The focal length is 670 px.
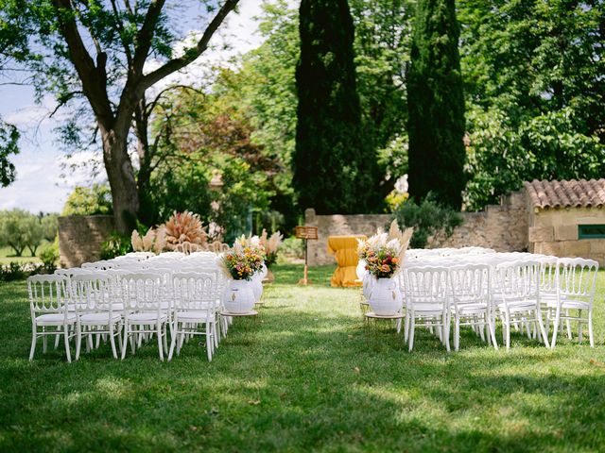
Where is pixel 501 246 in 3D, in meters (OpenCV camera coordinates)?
(6.13, 0.63, 20.75)

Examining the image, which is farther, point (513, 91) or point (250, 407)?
point (513, 91)

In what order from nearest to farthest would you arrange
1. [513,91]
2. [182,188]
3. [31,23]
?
[31,23]
[182,188]
[513,91]

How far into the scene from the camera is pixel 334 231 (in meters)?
20.7

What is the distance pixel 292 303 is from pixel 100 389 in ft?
20.8

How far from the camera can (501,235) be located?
2075 cm

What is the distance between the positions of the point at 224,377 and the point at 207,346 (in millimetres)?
960

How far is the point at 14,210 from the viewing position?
2844 cm

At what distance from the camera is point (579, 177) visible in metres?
22.5

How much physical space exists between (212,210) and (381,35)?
10.7 meters

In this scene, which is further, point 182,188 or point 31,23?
point 182,188

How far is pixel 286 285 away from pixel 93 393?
9749mm

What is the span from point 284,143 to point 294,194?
4867 mm

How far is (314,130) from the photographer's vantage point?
21.1m

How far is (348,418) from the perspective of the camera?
474 centimetres

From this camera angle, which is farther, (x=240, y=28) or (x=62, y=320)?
(x=240, y=28)

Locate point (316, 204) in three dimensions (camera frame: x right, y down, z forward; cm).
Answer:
(43, -70, 2128)

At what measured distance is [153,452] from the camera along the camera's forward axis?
4164 millimetres

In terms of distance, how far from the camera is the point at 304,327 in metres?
9.20

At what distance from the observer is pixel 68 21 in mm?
16234

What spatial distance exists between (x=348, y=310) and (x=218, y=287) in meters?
2.98

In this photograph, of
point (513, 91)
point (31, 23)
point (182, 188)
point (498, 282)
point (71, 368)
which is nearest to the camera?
point (71, 368)

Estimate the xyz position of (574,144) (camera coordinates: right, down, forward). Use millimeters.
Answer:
(8839, -2659, 21906)
